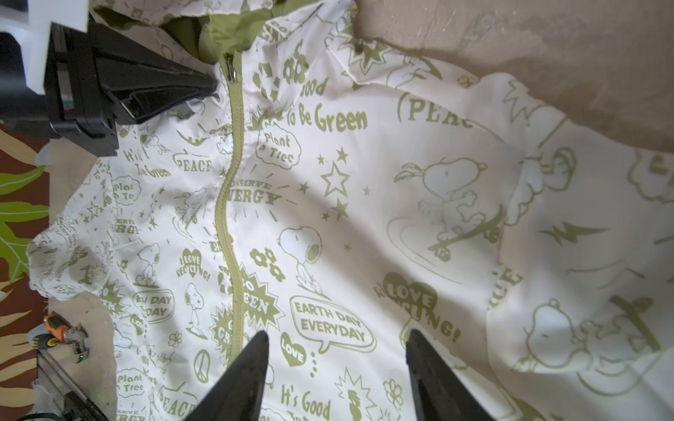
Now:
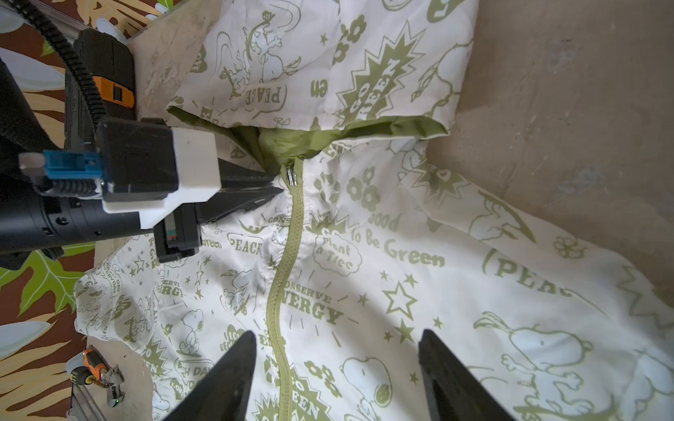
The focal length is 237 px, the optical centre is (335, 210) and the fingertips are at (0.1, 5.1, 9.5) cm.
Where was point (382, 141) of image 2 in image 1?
[310, 10]
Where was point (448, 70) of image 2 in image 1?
out of view
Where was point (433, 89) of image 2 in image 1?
out of view
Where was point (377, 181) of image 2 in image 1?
[305, 50]
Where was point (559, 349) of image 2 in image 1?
[459, 174]
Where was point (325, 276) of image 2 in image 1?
[267, 169]
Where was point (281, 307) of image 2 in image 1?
[227, 205]
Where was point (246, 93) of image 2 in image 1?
out of view
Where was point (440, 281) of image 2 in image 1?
[366, 144]
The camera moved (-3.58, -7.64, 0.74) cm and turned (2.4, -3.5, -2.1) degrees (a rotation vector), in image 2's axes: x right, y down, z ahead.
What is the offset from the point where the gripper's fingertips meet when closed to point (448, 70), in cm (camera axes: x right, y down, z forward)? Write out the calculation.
Match in image 1: out of view, so can't triangulate
Depth ≈ 12.4 cm
Right of the camera ≈ 6.0 cm
Down from the camera ≈ -6.8 cm
From the fingertips = (right, down, depth) − fingertips = (6.0, -6.8, 12.4) − (0.1, 5.1, 9.5) = (5.9, -11.9, 2.9) cm
Is that point where the fingertips would close? no
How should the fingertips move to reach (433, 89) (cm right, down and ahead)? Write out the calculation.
Match in image 1: out of view, so can't triangulate
Depth ≈ 12.7 cm
Right of the camera ≈ 5.3 cm
Down from the camera ≈ -6.0 cm
From the fingertips = (right, down, depth) − fingertips = (5.3, -6.0, 12.7) − (0.1, 5.1, 9.5) = (5.2, -11.1, 3.2) cm
Is that point where the fingertips would close? no
